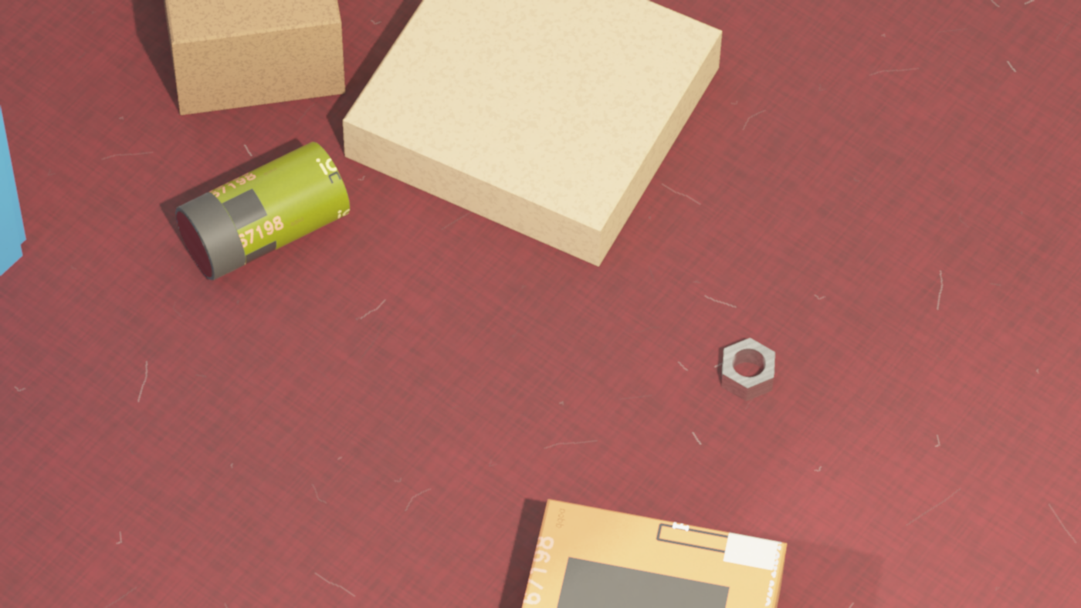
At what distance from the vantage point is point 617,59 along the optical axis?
120.4cm

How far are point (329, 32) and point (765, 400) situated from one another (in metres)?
0.186

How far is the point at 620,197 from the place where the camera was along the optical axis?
3.857ft

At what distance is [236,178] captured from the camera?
1179mm

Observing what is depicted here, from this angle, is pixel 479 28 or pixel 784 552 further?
pixel 479 28

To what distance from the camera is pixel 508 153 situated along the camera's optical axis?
1.183 meters

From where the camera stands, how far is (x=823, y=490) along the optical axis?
1.143m

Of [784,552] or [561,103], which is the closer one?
[784,552]

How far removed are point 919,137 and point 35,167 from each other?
0.953ft

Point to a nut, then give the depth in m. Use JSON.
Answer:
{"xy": [752, 356], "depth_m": 1.164}

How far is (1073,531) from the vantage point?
3.729 feet

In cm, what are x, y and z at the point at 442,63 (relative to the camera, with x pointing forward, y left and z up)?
(120.2, 3.2, 7.9)

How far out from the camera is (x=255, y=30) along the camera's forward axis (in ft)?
3.890

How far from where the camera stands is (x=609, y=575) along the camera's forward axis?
109.2 cm

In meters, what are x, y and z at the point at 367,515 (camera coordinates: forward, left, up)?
(1.137, 0.053, -0.065)

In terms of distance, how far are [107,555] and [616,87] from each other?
0.227m

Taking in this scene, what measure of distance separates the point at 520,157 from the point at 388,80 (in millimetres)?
52
